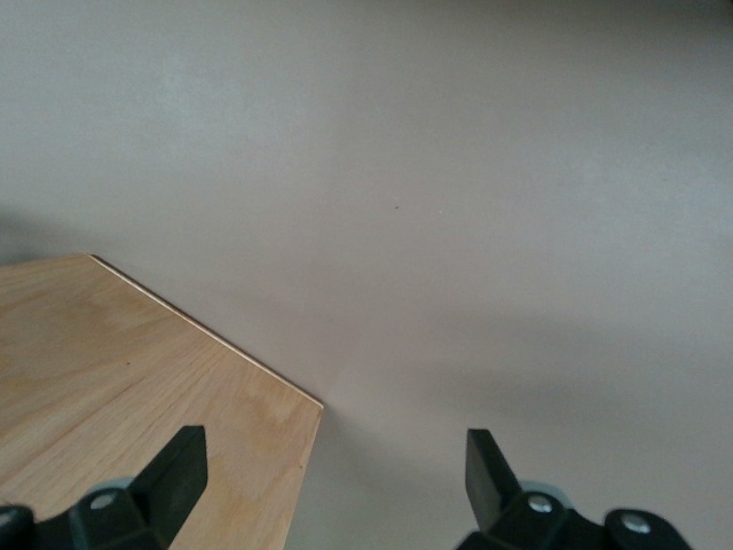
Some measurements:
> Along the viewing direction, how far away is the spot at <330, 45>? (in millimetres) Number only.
512
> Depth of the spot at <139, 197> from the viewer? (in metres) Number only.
0.580
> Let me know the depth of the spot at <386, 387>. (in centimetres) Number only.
61.2
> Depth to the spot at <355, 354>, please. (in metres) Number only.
0.605
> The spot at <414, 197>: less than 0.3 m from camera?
nope
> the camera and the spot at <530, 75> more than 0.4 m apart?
yep
